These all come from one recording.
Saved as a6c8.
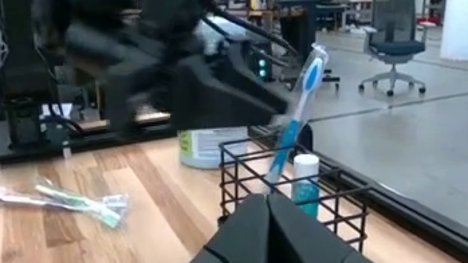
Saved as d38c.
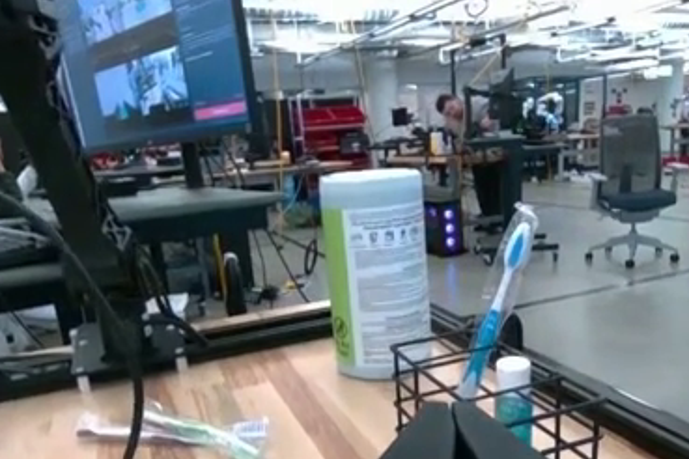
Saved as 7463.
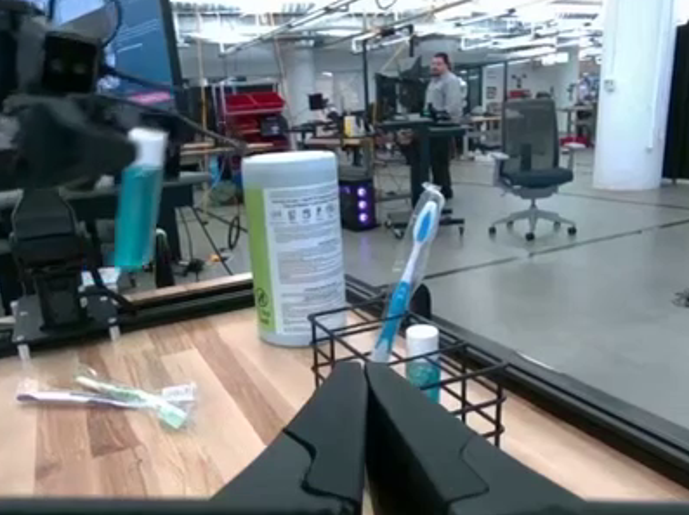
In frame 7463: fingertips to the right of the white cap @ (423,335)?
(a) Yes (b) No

b

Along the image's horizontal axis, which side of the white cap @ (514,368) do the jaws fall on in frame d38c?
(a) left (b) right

a

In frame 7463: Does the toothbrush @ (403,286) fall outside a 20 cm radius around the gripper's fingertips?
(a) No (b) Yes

b

